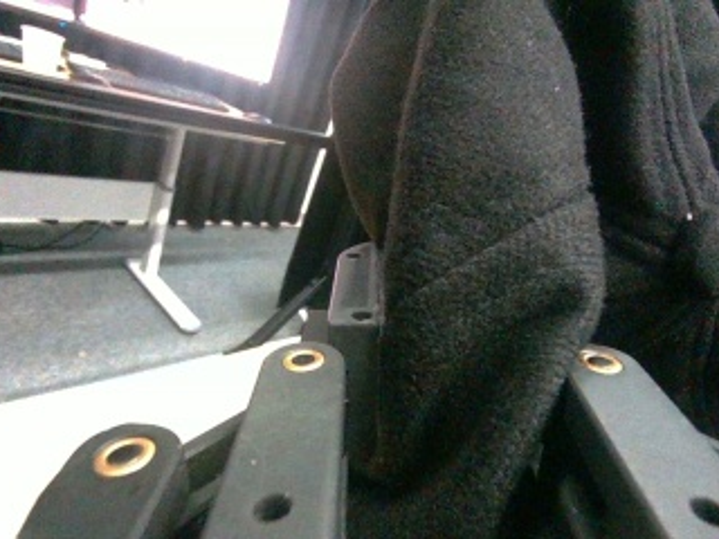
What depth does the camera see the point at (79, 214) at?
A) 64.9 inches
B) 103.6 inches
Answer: A
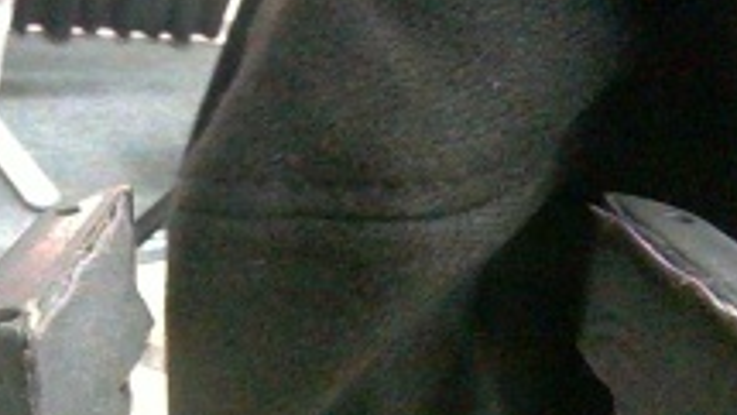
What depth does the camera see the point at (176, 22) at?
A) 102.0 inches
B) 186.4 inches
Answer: A
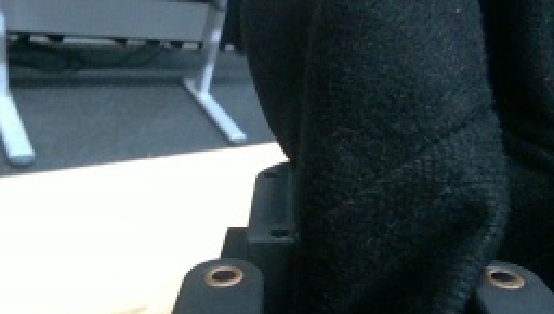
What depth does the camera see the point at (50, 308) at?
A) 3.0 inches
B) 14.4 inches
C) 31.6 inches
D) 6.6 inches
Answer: B
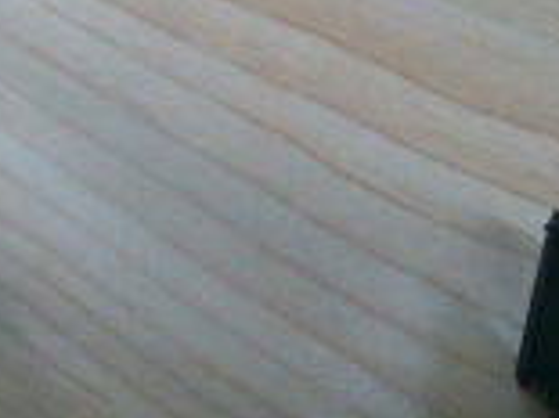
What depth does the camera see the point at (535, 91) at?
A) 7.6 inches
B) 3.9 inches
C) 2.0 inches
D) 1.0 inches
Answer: A
